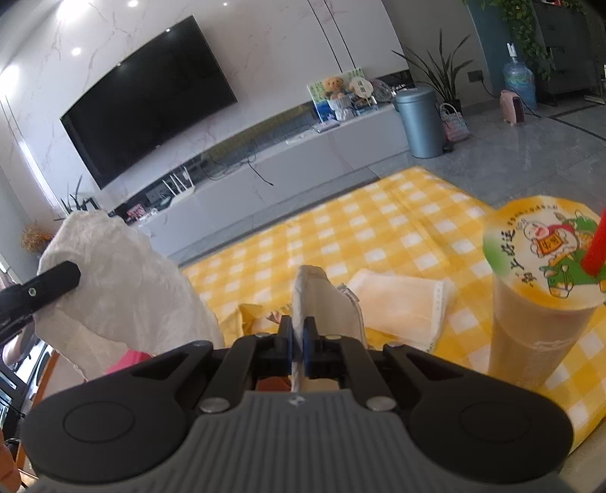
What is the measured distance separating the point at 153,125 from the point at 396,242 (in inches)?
66.21

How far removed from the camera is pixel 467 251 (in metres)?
0.33

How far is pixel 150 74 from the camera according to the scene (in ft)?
4.18

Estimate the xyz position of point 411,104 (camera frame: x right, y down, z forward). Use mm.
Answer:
(595, -802, 1260)

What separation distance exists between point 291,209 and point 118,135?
124.3cm

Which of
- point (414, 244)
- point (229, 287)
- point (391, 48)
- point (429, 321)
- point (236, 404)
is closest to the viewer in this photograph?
point (236, 404)

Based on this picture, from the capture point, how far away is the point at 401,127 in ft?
4.92

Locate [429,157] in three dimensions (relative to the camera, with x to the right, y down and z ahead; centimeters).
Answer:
(74.1, -56.3, 142.3)

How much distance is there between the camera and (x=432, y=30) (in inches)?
53.22

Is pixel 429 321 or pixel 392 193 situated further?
pixel 392 193

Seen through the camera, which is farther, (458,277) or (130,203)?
(130,203)

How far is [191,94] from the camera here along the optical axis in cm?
140.1

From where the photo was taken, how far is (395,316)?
30.3 centimetres

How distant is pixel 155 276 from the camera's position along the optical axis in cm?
19.2

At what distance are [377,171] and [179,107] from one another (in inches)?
48.55

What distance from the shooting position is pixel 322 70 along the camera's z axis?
149.3 cm

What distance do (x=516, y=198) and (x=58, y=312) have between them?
1.32 m

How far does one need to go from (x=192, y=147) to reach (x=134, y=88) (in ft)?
1.90

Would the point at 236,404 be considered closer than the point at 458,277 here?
Yes

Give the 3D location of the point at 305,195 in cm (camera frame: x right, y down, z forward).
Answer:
(3.9, -35.9, 163.8)

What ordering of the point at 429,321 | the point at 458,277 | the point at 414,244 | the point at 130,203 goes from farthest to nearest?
the point at 130,203 → the point at 414,244 → the point at 458,277 → the point at 429,321

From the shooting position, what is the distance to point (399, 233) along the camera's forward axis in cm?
41.2

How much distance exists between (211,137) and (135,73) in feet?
2.26
